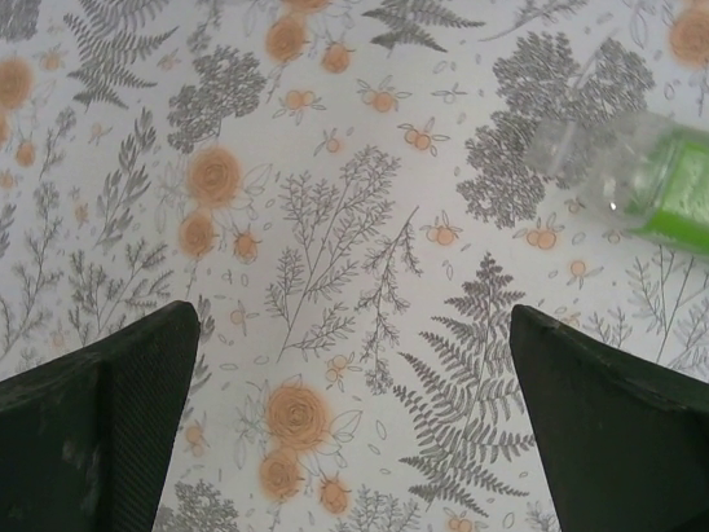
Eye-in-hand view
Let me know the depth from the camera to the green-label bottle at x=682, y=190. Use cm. approx. 23.7cm
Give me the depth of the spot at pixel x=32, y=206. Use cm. approx. 38.4cm
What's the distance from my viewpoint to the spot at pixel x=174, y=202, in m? approx. 0.358m
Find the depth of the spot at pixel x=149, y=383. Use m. approx. 0.117m
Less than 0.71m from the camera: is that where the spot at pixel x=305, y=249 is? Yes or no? yes
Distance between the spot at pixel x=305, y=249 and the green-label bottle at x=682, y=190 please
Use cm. approx. 21.3cm
